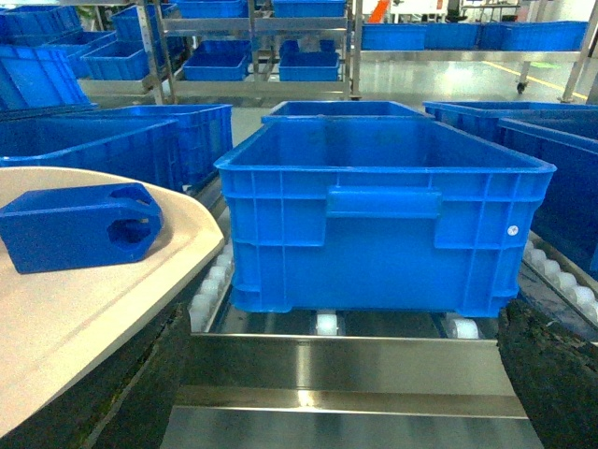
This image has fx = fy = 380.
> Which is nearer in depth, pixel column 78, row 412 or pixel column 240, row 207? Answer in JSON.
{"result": "pixel column 78, row 412"}
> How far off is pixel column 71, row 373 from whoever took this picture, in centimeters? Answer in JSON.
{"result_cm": 18.2}
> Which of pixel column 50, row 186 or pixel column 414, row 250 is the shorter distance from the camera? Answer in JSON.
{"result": "pixel column 50, row 186"}
